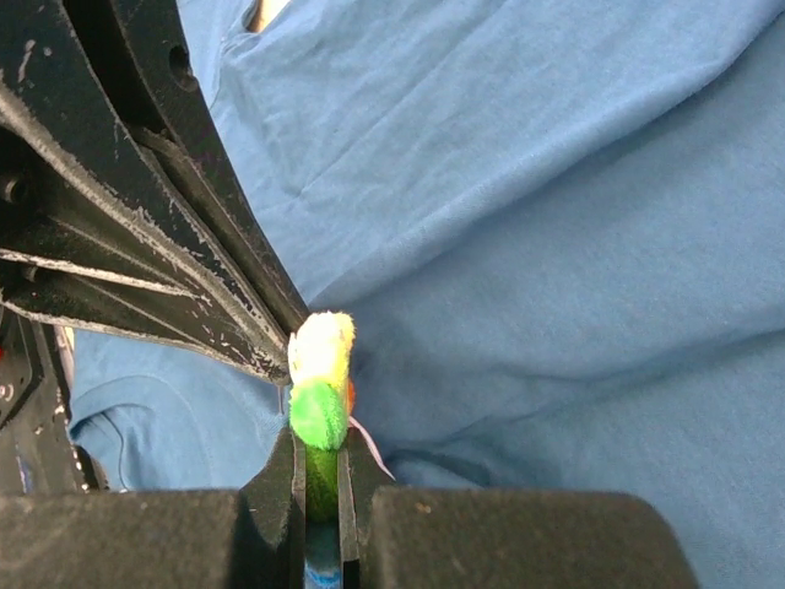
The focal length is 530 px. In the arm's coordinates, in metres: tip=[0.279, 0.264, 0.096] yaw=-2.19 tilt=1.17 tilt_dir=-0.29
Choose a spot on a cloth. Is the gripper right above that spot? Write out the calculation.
Cloth: at (548, 165)
Where the gripper would land: (447, 445)
Gap right in the picture: about 0.053 m
Gap up in the picture: about 0.101 m
Picture right, in the arm's axes = (cos(yaw), sin(yaw)) = (cos(-2.19), sin(-2.19)) = (-0.580, -0.814)
Picture up, in the arm's axes = (-sin(yaw), cos(yaw)) = (0.814, -0.580)
Move = gap right * picture right + gap up * picture up = 0.053 * (-0.580, -0.814) + 0.101 * (0.814, -0.580) = (0.051, -0.102) m
New position = tip + move = (0.279, 0.264) + (0.051, -0.102) = (0.330, 0.162) m
Length of the move = sqrt(0.051^2 + (-0.102)^2) = 0.114 m
Lined up (within 0.02 m)? 0.114 >= 0.02, so no
